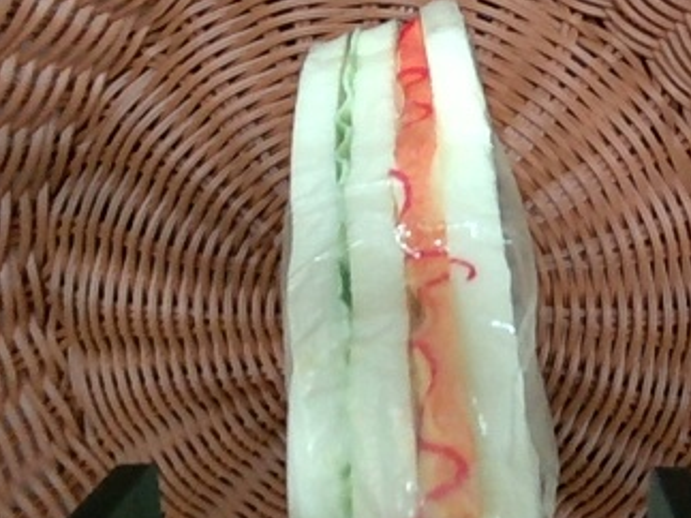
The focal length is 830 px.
camera range to the sandwich at pixel [413, 332]	6.6 in
distance from camera to point [206, 345]	10.9 in
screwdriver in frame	no
lens-to-point [463, 7] distance	9.6 in
basket position in the image	[60, 204]
